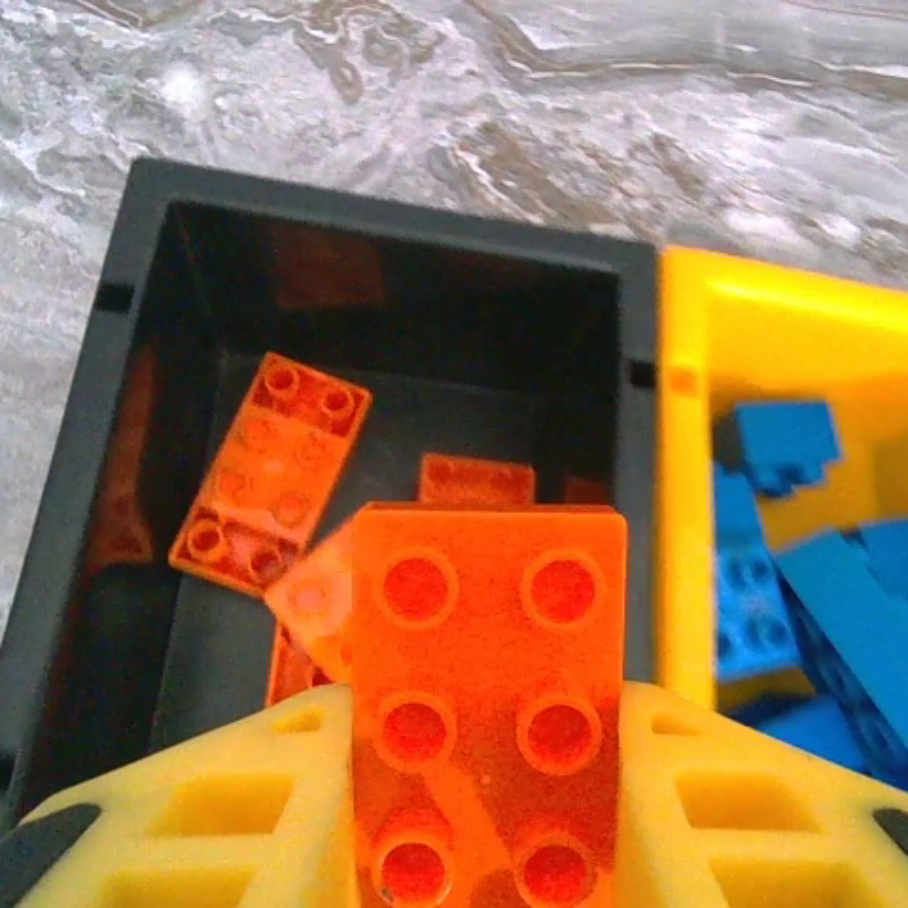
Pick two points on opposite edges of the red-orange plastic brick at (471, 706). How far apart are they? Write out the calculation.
True span ≈ 2.9 cm
Edge pixels: (354, 706), (617, 706)
Apparent span = 617 - 354 = 263 px
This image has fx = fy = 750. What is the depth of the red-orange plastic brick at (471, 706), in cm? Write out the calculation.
Distance from the camera = focal length × true span / apparent span = 750 × 2.9 / 263 = 8.3 cm
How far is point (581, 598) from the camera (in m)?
0.082
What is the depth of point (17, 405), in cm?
21.6
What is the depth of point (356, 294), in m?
0.187
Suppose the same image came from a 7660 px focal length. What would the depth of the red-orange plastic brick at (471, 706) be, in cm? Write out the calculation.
Distance from the camera = focal length × true span / apparent span = 7660 × 2.9 / 263 = 84.5 cm
